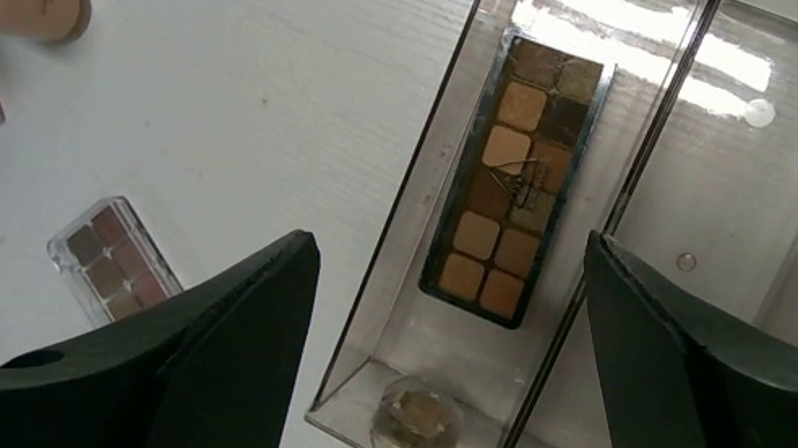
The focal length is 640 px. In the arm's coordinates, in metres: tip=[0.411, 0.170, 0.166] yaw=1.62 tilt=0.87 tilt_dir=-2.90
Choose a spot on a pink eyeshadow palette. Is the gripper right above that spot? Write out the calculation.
Pink eyeshadow palette: at (107, 257)
Spot straight below the gripper: (532, 202)
Gap right in the image ≈ -0.231 m
Gap up in the image ≈ -0.037 m
Image right, in the arm's axes = (cos(yaw), sin(yaw)) = (cos(1.62), sin(1.62)) = (-0.049, 0.999)
Image up, in the arm's axes = (-sin(yaw), cos(yaw)) = (-0.999, -0.049)
Move = gap right × image right + gap up × image up = -0.231 × (-0.049, 0.999) + (-0.037) × (-0.999, -0.049) = (0.048, -0.229) m
Target = tip + move = (0.411, 0.170) + (0.048, -0.229) = (0.459, -0.059) m
Distance to move = √(0.048² + (-0.229)²) = 0.234 m
Lined up (within 0.02 m)? 0.234 ≥ 0.02, so no
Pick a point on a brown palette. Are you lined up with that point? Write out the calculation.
Brown palette: at (544, 93)
Spot straight below the gripper: (532, 202)
Gap right in the image ≈ 0.005 m
Gap up in the image ≈ 0.048 m
Image right, in the arm's axes = (cos(yaw), sin(yaw)) = (cos(1.62), sin(1.62)) = (-0.049, 0.999)
Image up, in the arm's axes = (-sin(yaw), cos(yaw)) = (-0.999, -0.049)
Move = gap right × image right + gap up × image up = 0.005 × (-0.049, 0.999) + 0.048 × (-0.999, -0.049) = (-0.048, 0.003) m
Target = tip + move = (0.411, 0.170) + (-0.048, 0.003) = (0.363, 0.173) m
Distance to move = √((-0.048)² + 0.003²) = 0.048 m
Lined up (within 0.02 m)? 0.048 ≥ 0.02, so no
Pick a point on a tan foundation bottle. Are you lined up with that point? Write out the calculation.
Tan foundation bottle: at (25, 0)
Spot straight below the gripper: (532, 202)
Gap right in the image ≈ -0.239 m
Gap up in the image ≈ 0.092 m
Image right, in the arm's axes = (cos(yaw), sin(yaw)) = (cos(1.62), sin(1.62)) = (-0.049, 0.999)
Image up, in the arm's axes = (-sin(yaw), cos(yaw)) = (-0.999, -0.049)
Move = gap right × image right + gap up × image up = -0.239 × (-0.049, 0.999) + 0.092 × (-0.999, -0.049) = (-0.080, -0.243) m
Target = tip + move = (0.411, 0.170) + (-0.080, -0.243) = (0.331, -0.073) m
Distance to move = √((-0.080)² + (-0.243)²) = 0.256 m
Lined up (within 0.02 m)? 0.256 ≥ 0.02, so no
